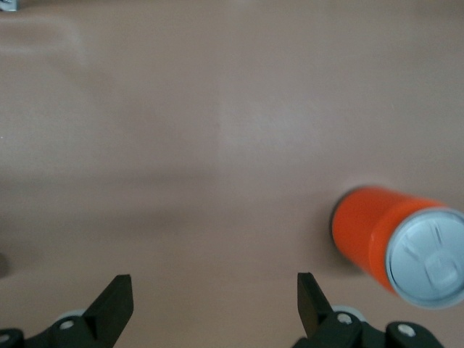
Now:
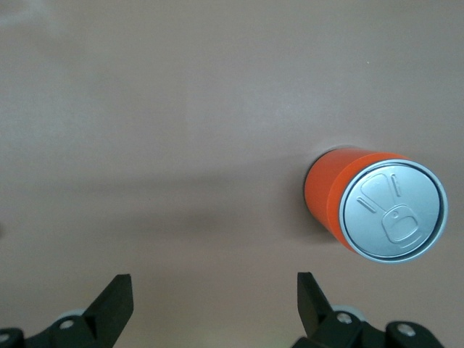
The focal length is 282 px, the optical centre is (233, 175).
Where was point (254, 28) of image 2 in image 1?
[288, 69]
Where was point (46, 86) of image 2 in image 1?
[72, 116]
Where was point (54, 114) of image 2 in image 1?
[79, 145]
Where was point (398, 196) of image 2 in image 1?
[440, 243]
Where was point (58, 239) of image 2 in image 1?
[75, 275]
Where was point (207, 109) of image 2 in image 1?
[239, 145]
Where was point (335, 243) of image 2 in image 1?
[361, 277]
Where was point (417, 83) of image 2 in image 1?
[436, 127]
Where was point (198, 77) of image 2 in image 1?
[231, 114]
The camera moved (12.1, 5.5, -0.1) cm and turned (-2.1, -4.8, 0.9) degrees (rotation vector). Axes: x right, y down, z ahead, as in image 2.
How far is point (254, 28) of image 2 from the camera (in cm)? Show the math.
Match in image 1: (288, 69)
Lens distortion: small
With the camera's turn undone = (288, 69) rotated by (2.1, 4.8, -0.9) degrees = (312, 54)
Disparity in x = 312 - 254 = 58 px
Pixels from centre = 312 - 233 = 79 px
Depth = (focal length * move right - pixels from centre * move ahead) / disparity = (282 * 12.1 - 79 * (-0.1)) / 58 = (3412.2 - (-7.9)) / 58 = 3420.1 / 58 = 59.0 cm
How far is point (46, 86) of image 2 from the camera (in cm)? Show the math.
Match in image 1: (72, 116)
Lens distortion: small
With the camera's turn undone = (72, 116) rotated by (2.1, 4.8, -0.9) degrees = (100, 110)
Disparity in x = 100 - 46 = 54 px
Pixels from centre = 100 - 233 = -133 px
Depth = (focal length * move right - pixels from centre * move ahead) / disparity = (282 * 12.1 - (-133) * (-0.1)) / 54 = (3412.2 - 13.3) / 54 = 3398.9 / 54 = 62.9 cm
